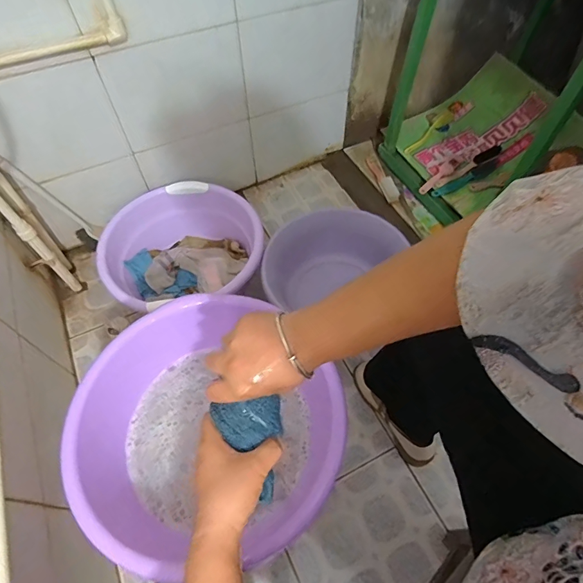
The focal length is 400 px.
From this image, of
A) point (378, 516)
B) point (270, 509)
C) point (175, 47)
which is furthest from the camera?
point (175, 47)

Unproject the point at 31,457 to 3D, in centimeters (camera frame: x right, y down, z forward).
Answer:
(-41.7, 26.7, 64.8)

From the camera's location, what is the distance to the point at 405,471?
0.826m

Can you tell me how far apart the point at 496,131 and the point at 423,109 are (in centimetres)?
28.8

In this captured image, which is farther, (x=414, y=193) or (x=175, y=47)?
(x=414, y=193)

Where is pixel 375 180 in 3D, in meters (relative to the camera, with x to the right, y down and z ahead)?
(0.259, -0.343, 1.227)

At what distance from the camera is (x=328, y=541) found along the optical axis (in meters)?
0.767

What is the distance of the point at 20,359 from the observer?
730 mm

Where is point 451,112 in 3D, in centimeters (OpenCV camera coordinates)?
(50.8, -56.8, 125.5)

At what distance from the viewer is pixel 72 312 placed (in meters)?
1.045

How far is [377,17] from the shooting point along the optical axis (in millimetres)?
1035

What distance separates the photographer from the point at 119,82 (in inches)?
34.83

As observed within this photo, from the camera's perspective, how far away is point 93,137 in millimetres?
960

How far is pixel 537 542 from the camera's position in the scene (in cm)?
37.6

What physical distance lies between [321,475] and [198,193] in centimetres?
78.1

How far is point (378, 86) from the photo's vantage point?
1212mm

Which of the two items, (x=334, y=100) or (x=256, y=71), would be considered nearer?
(x=256, y=71)

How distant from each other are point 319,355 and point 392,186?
0.952m

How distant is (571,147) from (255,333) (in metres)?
1.138

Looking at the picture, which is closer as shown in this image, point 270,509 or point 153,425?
point 270,509

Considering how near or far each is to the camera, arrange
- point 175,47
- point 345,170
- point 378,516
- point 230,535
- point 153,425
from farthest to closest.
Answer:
point 345,170
point 175,47
point 378,516
point 153,425
point 230,535

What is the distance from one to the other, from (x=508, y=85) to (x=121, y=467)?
1.384 meters

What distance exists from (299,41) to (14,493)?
1099mm
